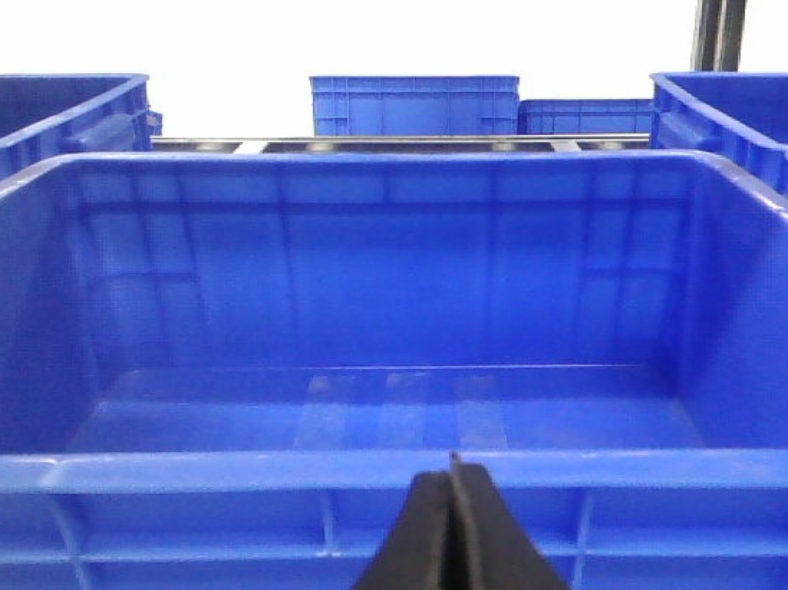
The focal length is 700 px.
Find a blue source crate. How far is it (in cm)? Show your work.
Location: (353, 106)
Edges: (313, 105), (517, 105)
Size in the image = 517 - 313 = 204 px
Physical size ≈ 42.6 cm
Distance from the camera = focal length * physical size / size in the image = 700 * 42.6 / 204 = 146.2 cm
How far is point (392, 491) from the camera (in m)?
0.186
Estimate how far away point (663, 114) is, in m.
0.700
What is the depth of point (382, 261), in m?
0.484
